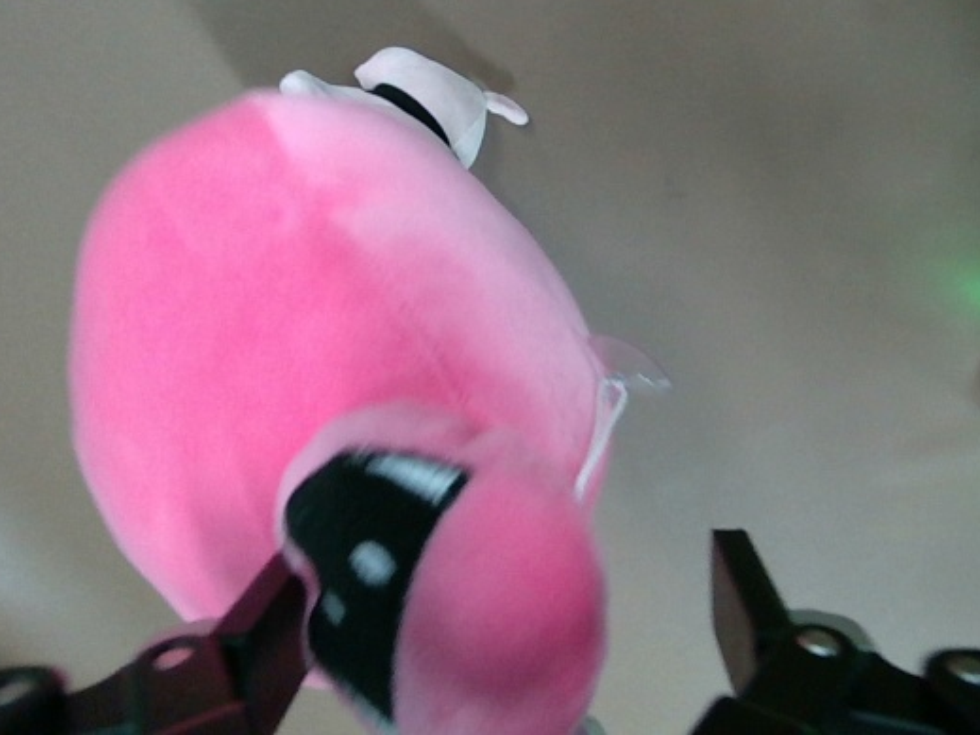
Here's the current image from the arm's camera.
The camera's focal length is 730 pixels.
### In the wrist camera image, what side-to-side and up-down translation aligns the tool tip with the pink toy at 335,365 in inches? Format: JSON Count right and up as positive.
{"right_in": -1.6, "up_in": 1.6}

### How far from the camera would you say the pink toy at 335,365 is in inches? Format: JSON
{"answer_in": 6.4}

